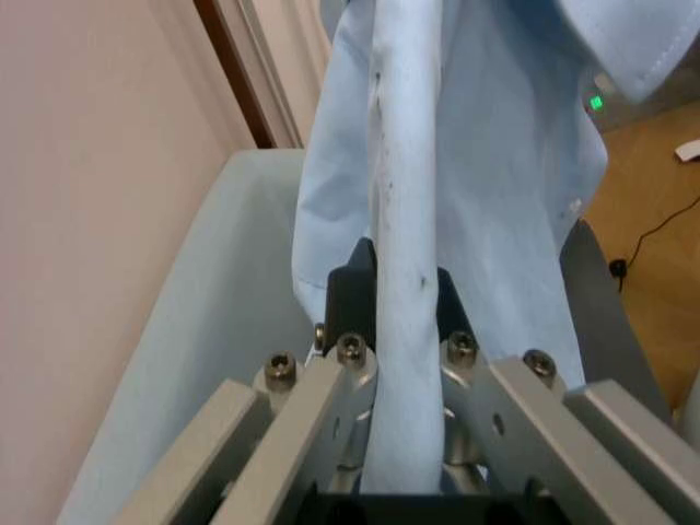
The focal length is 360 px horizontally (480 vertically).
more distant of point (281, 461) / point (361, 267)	point (361, 267)
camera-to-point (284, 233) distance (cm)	80
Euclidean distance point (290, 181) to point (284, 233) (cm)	9
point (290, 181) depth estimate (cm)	76
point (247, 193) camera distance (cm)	73
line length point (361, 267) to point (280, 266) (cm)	65
